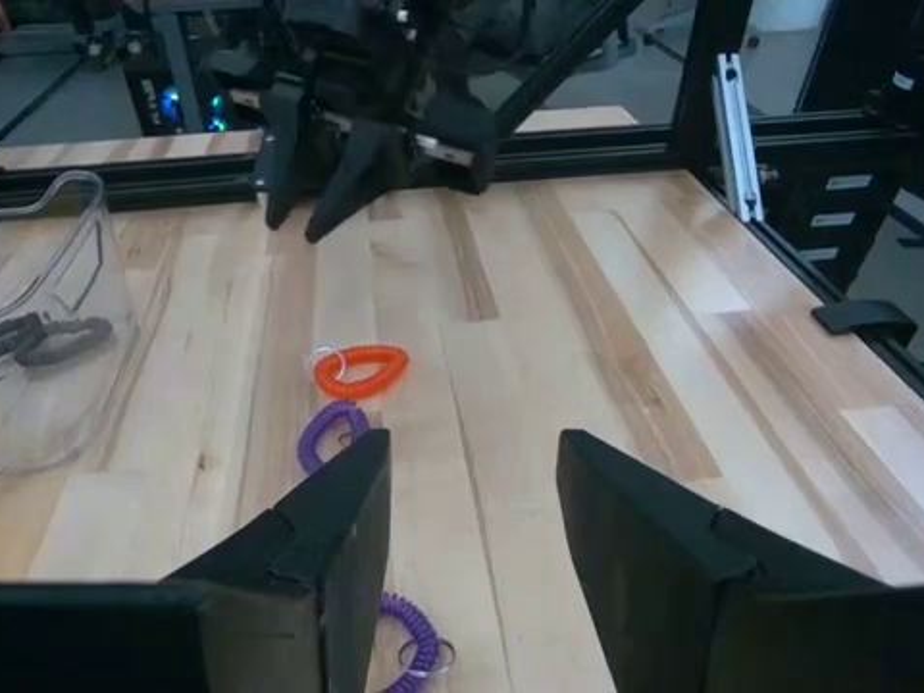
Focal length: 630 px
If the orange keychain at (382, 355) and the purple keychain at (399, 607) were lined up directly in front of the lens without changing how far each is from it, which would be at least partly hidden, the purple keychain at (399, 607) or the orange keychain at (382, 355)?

The orange keychain.

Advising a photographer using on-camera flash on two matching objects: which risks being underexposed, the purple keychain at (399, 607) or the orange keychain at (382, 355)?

The orange keychain.

